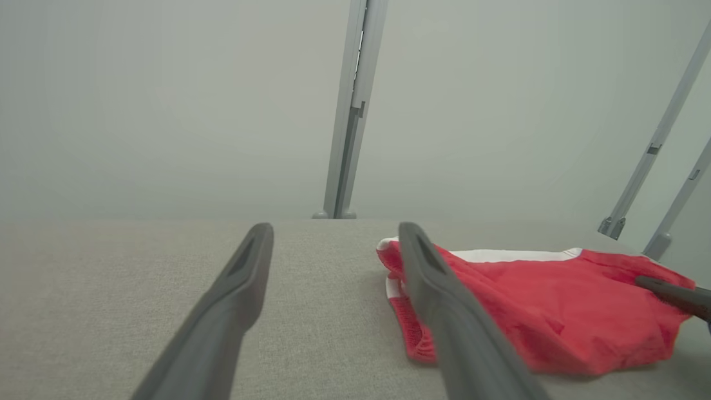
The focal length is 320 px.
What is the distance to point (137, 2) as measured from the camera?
1.594 feet

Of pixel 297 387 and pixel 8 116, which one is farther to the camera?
pixel 8 116

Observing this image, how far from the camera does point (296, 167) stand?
0.69 meters

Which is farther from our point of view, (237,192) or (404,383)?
(237,192)

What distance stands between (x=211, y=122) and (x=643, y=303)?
2.183 feet

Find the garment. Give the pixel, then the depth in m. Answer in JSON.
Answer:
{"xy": [541, 311], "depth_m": 0.275}

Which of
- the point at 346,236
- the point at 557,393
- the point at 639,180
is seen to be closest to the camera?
the point at 557,393

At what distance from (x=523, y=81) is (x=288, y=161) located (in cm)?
59.8

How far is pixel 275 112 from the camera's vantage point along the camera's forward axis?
62.6 centimetres

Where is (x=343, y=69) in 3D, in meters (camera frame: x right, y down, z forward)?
(-0.025, -0.262, 0.639)

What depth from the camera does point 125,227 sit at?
0.35 meters

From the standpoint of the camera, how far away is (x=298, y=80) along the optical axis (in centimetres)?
61.8

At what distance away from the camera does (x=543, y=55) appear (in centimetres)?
76.9

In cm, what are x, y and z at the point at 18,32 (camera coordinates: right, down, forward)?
(-52.5, -26.3, 44.6)

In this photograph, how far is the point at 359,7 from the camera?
60.4 cm

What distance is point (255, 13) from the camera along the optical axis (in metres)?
0.55

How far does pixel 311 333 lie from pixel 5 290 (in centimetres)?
25.1

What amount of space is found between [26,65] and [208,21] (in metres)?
0.30
